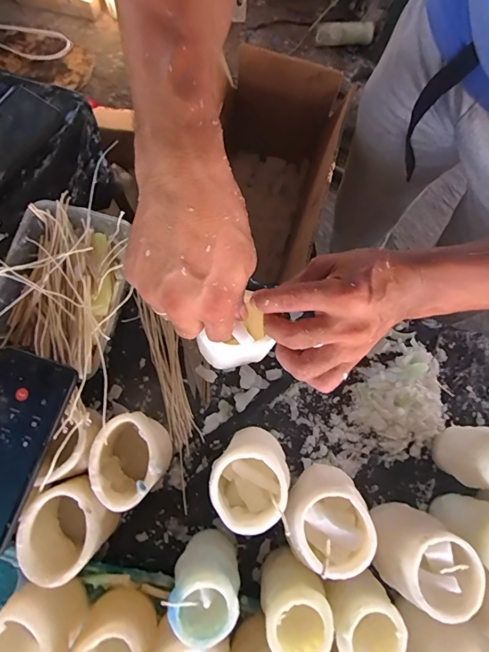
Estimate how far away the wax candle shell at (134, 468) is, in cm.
37.3
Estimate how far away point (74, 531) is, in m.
0.321
